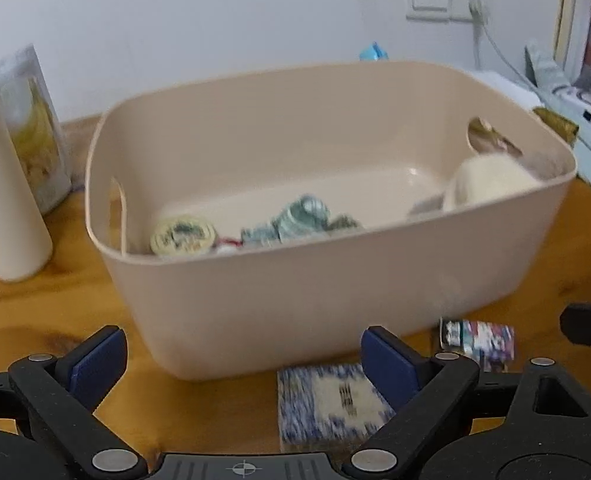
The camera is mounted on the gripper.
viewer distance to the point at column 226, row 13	0.54 m
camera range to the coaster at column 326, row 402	0.23 m
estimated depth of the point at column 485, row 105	0.33 m
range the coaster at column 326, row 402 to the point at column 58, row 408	0.18 m
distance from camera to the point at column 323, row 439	0.21 m
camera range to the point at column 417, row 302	0.25 m
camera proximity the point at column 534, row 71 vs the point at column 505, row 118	The point at column 505, row 118
